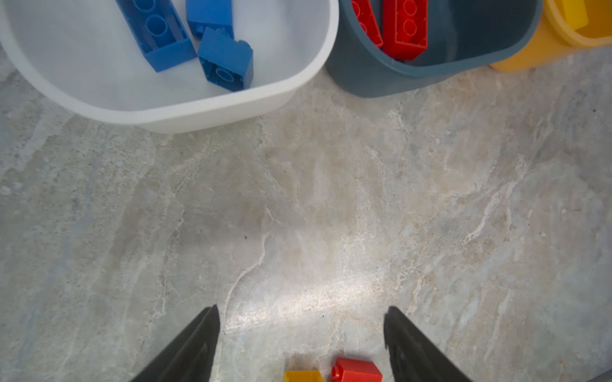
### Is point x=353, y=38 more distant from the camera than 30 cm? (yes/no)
no

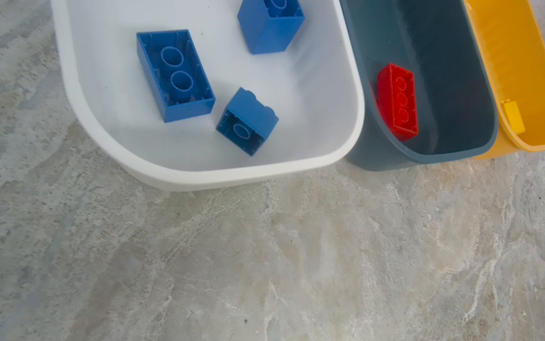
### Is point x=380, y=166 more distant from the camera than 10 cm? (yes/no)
yes

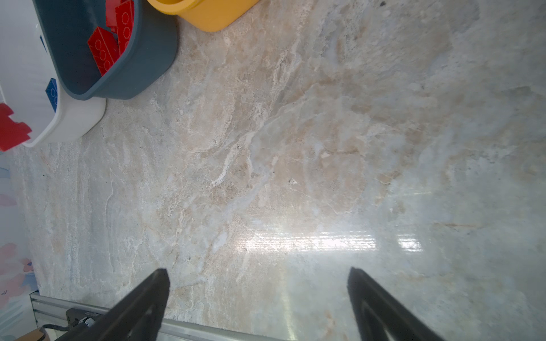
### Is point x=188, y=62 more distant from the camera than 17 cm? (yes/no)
yes

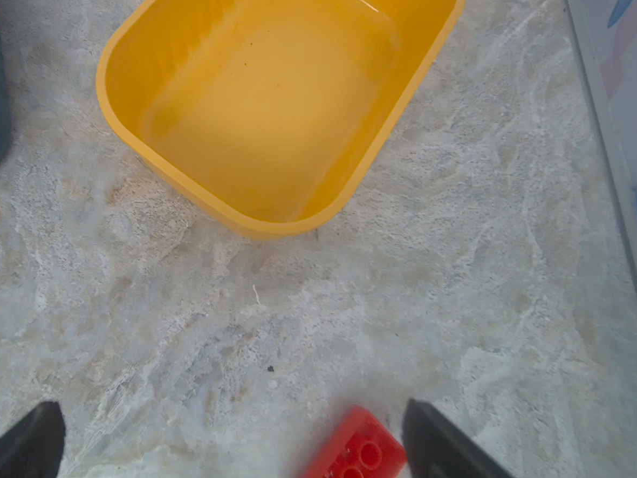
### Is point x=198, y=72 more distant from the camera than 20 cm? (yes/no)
yes

